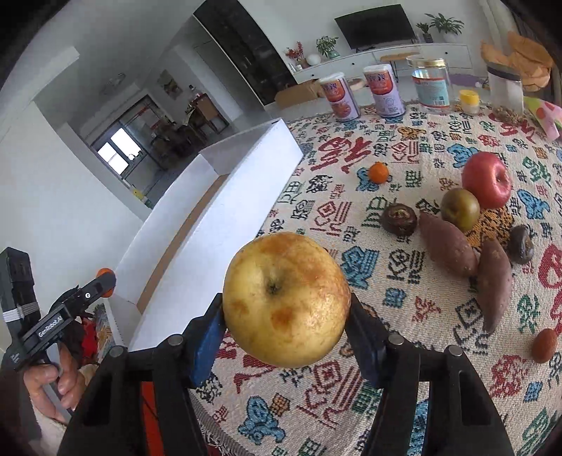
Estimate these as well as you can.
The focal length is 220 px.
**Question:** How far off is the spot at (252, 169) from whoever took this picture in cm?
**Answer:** 33.3 centimetres

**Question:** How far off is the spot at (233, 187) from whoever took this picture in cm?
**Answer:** 30.8 centimetres

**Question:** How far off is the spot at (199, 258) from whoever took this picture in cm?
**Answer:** 27.4 centimetres

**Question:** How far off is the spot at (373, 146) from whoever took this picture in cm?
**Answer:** 34.4 centimetres

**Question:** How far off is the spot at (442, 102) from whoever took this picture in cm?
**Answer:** 27.8 centimetres

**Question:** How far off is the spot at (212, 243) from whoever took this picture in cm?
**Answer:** 28.9 centimetres

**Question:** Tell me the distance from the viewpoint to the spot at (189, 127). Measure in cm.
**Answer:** 351.5 centimetres

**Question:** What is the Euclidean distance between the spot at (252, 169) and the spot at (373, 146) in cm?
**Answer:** 22.1 centimetres

